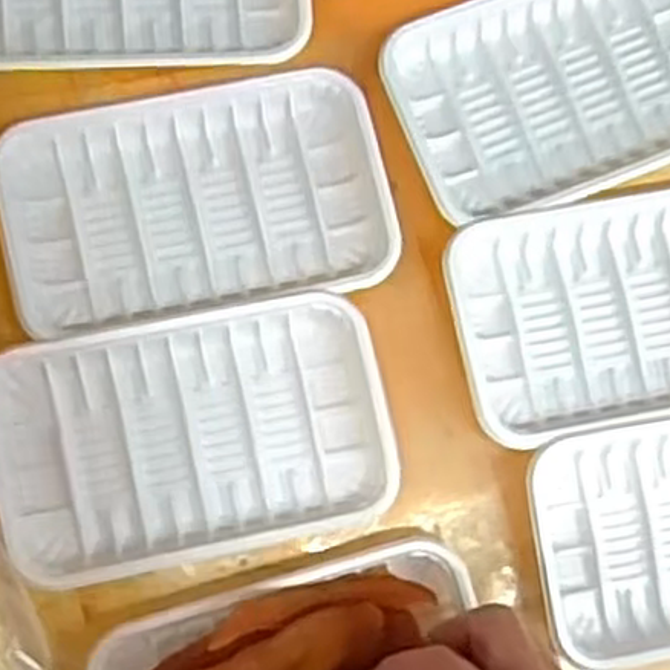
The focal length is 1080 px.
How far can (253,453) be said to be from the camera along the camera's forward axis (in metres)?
0.496

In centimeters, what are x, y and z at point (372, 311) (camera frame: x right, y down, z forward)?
(1.8, -1.0, 51.9)

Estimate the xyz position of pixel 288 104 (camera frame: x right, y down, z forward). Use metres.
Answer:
(-0.022, -0.108, 0.521)

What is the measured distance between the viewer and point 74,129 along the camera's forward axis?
51.0 cm

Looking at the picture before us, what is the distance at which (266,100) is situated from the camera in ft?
1.706

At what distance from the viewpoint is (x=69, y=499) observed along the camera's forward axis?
0.487 m

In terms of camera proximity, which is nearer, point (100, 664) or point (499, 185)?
point (100, 664)

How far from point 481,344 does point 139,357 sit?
15.8 cm

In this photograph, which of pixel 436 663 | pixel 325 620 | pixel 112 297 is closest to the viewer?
pixel 436 663

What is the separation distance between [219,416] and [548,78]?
0.759 ft

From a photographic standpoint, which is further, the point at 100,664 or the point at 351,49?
the point at 351,49

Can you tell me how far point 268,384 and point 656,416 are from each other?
0.598 ft

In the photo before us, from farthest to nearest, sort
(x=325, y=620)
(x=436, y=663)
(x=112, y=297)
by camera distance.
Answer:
(x=112, y=297) > (x=325, y=620) > (x=436, y=663)

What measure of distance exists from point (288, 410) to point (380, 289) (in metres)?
0.074

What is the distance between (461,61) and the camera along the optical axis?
0.538m

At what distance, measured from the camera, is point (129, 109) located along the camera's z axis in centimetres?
51.4

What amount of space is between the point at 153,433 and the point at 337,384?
88 mm

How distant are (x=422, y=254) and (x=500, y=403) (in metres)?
0.082

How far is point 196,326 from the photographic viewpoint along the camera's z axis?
1.632 feet

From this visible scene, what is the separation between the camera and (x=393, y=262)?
19.90 inches

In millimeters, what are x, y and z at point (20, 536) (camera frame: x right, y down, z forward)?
(-141, 91, 475)

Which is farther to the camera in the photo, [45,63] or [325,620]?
[45,63]

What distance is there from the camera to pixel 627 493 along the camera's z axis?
0.499 m
